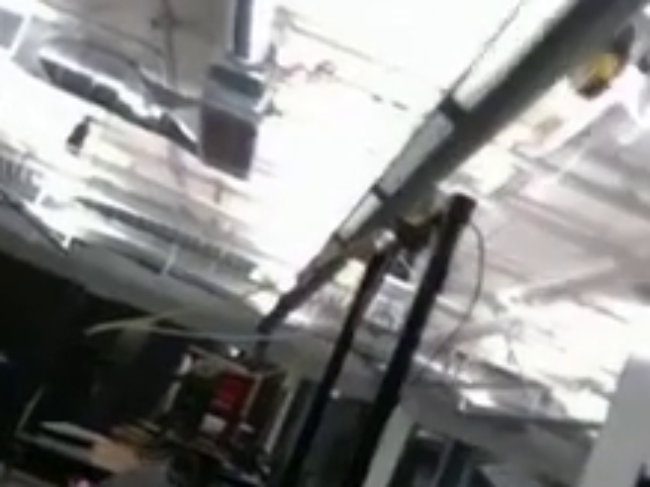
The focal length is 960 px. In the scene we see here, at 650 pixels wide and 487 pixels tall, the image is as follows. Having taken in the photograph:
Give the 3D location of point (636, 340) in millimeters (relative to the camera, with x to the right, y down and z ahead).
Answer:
(1535, 490, 4893)

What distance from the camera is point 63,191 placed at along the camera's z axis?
4.83m

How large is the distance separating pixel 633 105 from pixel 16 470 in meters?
2.49

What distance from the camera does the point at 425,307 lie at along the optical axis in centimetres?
191.1

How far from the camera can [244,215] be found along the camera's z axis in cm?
487.6

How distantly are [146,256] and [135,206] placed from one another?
0.859 ft

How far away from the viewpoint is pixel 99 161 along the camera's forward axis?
4845 millimetres

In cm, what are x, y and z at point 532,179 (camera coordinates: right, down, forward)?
(88.7, -26.4, 431.0)

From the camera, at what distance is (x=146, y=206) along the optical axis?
4869 mm

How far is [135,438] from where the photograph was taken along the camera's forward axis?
3.40 m

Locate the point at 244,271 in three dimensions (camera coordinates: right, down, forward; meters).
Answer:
(-0.418, 0.151, 4.914)

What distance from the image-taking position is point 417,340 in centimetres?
189.5

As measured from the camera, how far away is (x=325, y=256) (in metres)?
4.75

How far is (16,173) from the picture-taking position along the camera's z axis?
4.90m
